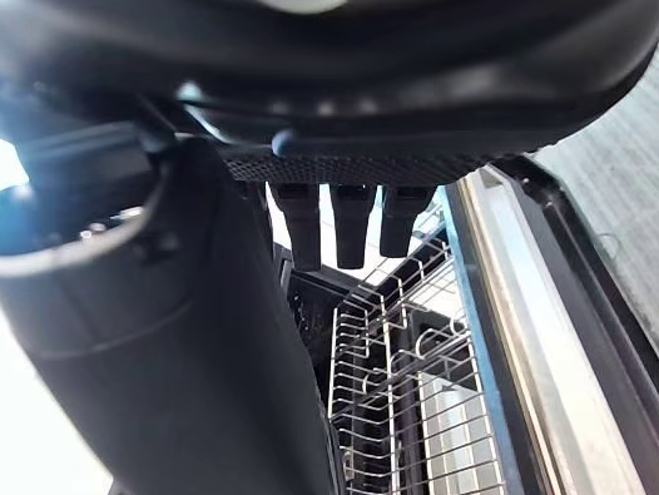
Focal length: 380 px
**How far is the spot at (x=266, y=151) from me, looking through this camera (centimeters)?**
7.4 cm

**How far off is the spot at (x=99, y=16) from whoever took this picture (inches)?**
1.7 in

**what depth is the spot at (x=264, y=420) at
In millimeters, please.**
69 mm

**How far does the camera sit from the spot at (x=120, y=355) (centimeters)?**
5.3 cm

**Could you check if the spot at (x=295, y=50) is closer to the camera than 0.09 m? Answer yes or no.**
yes

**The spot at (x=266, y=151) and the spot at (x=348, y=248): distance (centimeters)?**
9.4 cm

